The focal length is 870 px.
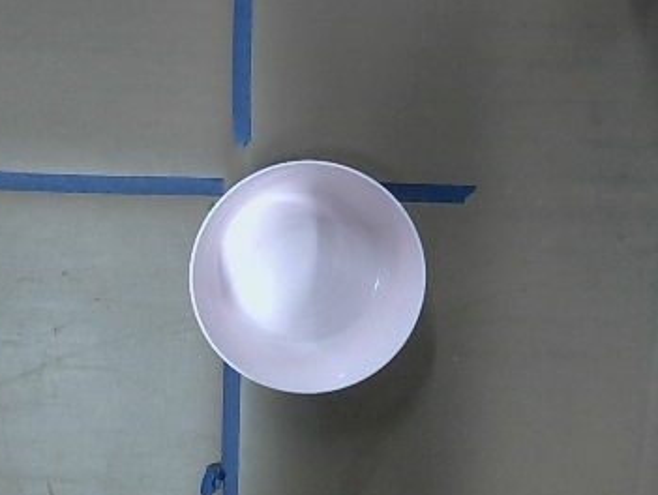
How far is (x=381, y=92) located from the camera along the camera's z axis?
473 mm

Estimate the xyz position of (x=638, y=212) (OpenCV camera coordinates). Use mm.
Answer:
(168, -19, 491)

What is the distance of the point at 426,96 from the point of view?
475 millimetres

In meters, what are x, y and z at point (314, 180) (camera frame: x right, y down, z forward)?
(-0.008, -0.035, 0.453)

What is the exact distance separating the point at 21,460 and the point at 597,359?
0.333 meters

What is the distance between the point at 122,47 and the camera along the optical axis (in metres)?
0.460

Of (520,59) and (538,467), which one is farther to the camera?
(538,467)

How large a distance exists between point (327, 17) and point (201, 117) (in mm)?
85

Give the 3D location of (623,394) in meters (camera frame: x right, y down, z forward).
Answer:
(0.165, 0.083, 0.505)

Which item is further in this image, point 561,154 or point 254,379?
point 561,154

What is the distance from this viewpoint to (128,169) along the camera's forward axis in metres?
0.469

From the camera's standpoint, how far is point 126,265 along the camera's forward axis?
0.475m

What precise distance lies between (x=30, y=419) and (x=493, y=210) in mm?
286

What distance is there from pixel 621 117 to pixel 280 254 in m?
0.197

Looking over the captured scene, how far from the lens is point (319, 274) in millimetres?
481

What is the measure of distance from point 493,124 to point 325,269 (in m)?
0.120

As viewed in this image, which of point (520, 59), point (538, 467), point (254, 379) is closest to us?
point (254, 379)

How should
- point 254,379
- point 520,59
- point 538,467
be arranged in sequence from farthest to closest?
1. point 538,467
2. point 520,59
3. point 254,379

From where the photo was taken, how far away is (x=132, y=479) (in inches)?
19.38

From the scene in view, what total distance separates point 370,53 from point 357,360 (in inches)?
6.45

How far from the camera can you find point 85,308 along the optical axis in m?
0.477

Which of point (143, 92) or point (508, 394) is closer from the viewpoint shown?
point (143, 92)

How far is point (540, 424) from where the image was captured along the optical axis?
504 millimetres
